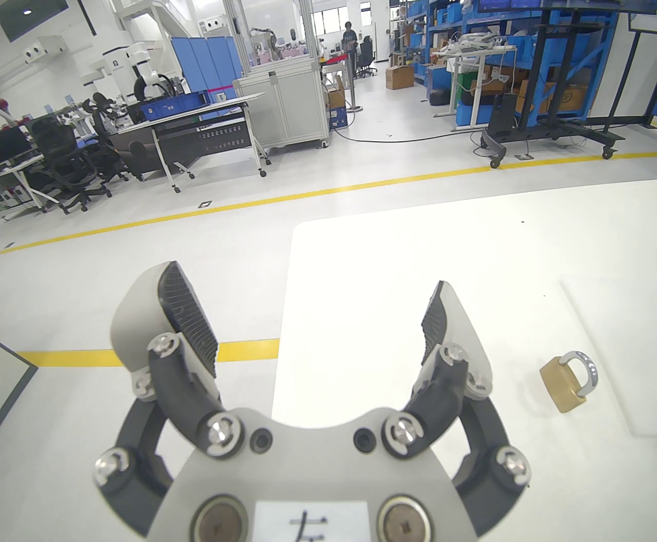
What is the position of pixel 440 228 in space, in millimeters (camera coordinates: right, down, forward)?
(215, -77, 431)

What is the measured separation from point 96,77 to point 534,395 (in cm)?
406.5

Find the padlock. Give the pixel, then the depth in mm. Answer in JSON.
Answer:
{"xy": [561, 384], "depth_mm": 218}

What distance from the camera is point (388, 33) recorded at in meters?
4.860

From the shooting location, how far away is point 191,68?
2.984m

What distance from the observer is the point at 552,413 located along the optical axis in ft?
0.727

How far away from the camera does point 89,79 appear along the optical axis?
2.381 m

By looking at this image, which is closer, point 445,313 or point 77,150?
point 445,313

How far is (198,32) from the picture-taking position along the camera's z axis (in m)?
3.864

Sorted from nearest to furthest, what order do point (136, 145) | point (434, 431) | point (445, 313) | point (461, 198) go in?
point (434, 431)
point (445, 313)
point (461, 198)
point (136, 145)

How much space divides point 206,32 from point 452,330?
5375 millimetres

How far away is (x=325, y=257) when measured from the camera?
0.431 metres

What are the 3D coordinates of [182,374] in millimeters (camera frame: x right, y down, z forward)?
(-42, 32, 74)

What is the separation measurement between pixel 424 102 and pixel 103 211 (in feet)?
14.223

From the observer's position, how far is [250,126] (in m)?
2.198

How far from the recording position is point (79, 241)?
2.143m

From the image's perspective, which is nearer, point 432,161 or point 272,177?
point 432,161

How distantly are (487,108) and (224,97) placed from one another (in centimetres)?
272.7
